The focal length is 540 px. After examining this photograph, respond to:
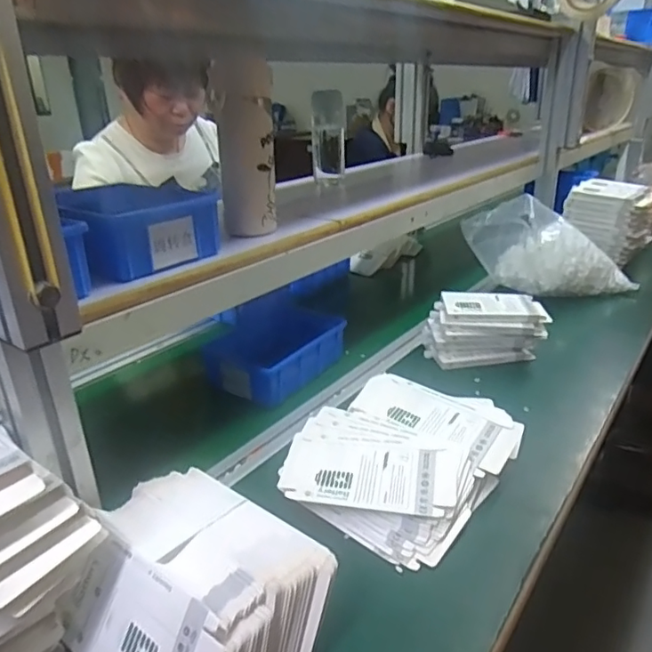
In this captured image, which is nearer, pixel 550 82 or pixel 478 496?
pixel 478 496

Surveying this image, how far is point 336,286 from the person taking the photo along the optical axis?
1126 mm

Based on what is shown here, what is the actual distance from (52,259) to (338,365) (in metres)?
0.544

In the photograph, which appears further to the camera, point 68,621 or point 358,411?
point 358,411

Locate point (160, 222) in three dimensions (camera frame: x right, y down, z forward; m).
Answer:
(-0.156, -0.097, 0.504)

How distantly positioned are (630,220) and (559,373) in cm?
34.3

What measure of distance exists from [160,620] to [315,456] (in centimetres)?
23.3

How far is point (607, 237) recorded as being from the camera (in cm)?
115.2

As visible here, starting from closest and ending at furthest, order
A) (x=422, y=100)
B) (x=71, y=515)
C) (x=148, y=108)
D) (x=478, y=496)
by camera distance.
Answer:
(x=71, y=515) → (x=478, y=496) → (x=148, y=108) → (x=422, y=100)

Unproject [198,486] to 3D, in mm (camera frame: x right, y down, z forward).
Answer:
(-110, 138, 462)

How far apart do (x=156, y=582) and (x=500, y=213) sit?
85.9 centimetres

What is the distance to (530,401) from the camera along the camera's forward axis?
3.713 feet

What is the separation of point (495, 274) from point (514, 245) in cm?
7.0

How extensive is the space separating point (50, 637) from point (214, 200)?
15.46 inches

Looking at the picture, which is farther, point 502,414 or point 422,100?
point 422,100

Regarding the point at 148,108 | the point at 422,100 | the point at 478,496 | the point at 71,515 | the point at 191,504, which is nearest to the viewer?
the point at 71,515

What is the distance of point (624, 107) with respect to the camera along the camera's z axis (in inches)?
66.25

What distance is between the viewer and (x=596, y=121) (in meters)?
1.718

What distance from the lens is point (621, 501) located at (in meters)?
1.440

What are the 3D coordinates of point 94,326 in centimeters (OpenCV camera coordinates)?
(-19.4, 0.1, 44.7)

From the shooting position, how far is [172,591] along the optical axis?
0.359 meters

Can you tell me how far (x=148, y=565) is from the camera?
37.4cm

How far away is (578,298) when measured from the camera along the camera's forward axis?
41.16 inches
